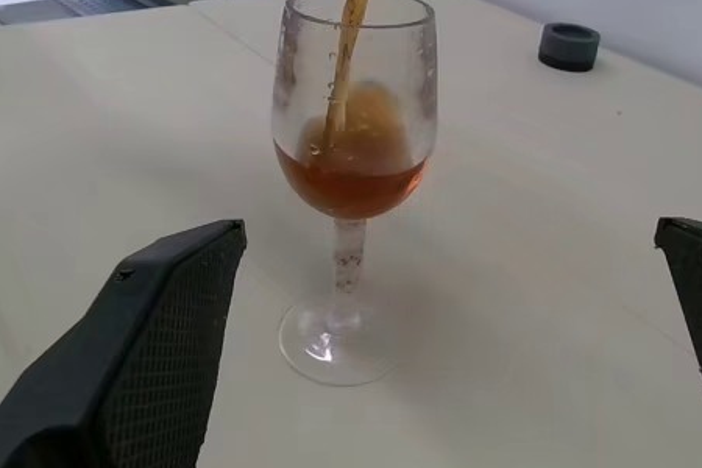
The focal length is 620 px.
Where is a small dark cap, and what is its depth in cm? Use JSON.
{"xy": [568, 44], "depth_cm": 65.8}
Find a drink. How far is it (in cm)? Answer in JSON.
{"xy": [353, 180], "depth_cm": 23.9}
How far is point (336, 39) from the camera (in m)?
0.214
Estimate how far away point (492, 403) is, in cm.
28.8
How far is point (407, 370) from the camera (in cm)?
30.1
